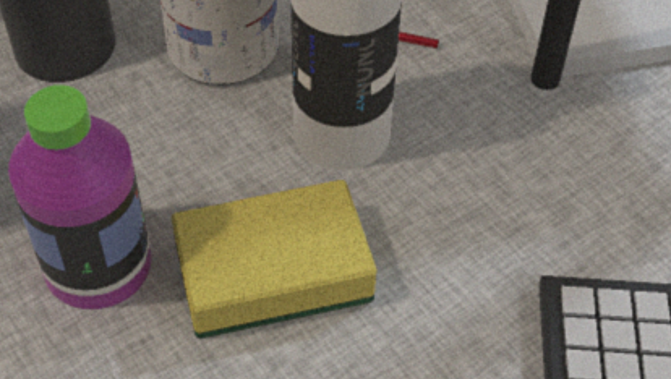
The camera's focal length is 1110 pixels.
Could you estimate how far the sponge seen at column 273, row 258 is from the camera? A rough figure will do. The sponge seen at column 273, row 258 sits about 60 centimetres away.
Measure the spot at column 347, row 276 to the sponge seen at column 273, row 258, straight line. A rough figure will do. About 4 centimetres, straight-line.
Find the distance between the spot at column 359, row 86 and the camera. A rough figure will do. 62 centimetres.
